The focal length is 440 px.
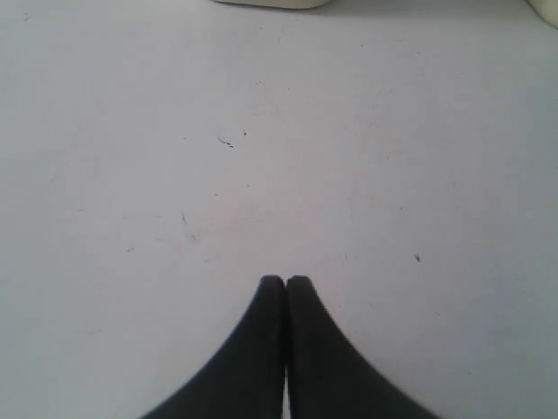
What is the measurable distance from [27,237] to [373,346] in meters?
0.202

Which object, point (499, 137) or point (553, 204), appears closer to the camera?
point (553, 204)

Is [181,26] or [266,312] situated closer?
[266,312]

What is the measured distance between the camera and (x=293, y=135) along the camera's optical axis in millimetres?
321

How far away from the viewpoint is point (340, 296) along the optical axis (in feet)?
0.783

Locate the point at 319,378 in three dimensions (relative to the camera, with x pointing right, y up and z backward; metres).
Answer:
(0.006, -0.027, -0.073)

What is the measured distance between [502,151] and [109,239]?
269mm

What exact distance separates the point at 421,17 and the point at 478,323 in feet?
1.067

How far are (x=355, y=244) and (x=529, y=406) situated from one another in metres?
0.111

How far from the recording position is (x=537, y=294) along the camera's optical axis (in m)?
0.243

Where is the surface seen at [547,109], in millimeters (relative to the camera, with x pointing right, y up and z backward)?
(210, 78, -346)

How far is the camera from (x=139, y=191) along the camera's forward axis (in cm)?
28.3

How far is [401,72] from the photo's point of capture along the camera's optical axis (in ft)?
1.232

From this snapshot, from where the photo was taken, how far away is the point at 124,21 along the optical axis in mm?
423

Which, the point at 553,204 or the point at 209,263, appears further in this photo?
the point at 553,204

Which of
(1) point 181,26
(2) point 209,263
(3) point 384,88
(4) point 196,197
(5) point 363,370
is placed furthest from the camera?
(1) point 181,26

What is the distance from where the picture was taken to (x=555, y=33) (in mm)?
420

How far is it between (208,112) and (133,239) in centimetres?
12.3

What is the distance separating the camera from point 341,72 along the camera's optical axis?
0.374 metres

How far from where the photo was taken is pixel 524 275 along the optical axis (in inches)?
9.86

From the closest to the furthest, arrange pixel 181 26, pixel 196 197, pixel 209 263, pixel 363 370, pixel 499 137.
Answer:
pixel 363 370 → pixel 209 263 → pixel 196 197 → pixel 499 137 → pixel 181 26

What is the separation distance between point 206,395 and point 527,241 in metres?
0.253

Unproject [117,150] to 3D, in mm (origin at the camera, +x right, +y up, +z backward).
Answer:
(-112, 41, -307)
